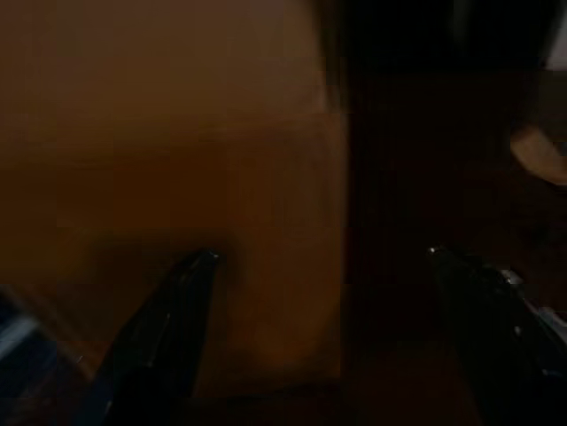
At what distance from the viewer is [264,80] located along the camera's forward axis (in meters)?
0.090

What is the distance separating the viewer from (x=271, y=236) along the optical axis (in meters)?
0.112

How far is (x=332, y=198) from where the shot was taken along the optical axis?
0.352 feet

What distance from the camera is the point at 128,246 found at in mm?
106

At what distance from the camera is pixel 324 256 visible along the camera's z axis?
11.9cm

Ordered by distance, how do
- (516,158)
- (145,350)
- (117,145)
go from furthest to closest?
(516,158), (117,145), (145,350)

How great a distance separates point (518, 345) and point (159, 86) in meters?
0.096

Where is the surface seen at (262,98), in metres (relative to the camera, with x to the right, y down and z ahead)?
(-0.006, -0.029, 0.092)

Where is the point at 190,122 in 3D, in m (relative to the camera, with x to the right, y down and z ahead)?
(-0.025, -0.023, 0.093)

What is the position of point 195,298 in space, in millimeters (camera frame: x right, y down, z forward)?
(-22, 21, 88)

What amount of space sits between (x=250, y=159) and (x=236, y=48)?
2.8 cm

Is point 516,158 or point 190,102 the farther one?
point 516,158

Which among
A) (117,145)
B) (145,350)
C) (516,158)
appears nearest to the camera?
(145,350)

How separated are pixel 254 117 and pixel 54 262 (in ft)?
0.239

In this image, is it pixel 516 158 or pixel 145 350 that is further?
pixel 516 158

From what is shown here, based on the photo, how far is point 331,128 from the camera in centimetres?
9.7

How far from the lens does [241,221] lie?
10.8cm

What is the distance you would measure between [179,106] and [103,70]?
1.9 cm

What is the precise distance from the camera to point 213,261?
0.316 feet

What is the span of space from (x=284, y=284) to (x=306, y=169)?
43 mm

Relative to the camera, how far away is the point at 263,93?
9.1 centimetres

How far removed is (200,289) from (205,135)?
0.130 feet
